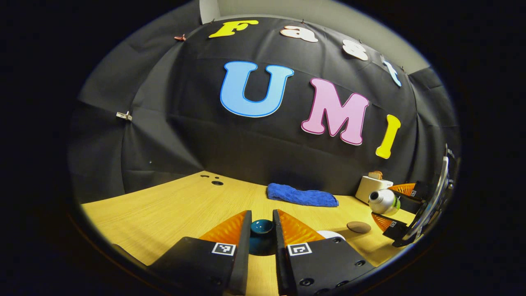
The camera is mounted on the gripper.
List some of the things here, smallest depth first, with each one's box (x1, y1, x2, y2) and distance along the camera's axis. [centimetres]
blue towel: [267, 183, 339, 207], 53.1 cm
pink letter M: [301, 78, 369, 146], 54.2 cm
blue letter U: [220, 61, 294, 118], 55.2 cm

